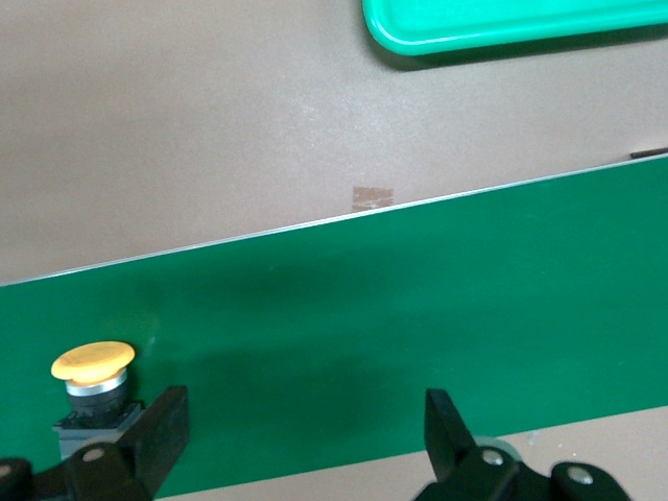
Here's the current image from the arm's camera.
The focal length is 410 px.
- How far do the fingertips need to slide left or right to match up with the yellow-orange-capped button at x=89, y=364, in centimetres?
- Roughly 12.3 centimetres to the left.
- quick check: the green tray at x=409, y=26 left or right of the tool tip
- I'd say right.
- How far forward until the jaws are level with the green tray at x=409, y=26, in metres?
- Around 0.133 metres forward.
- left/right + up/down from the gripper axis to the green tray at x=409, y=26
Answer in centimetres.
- Move the gripper 6.2 centimetres to the right and 19.9 centimetres up.
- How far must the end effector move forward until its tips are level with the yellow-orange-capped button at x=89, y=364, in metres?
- Something like 0.054 metres.
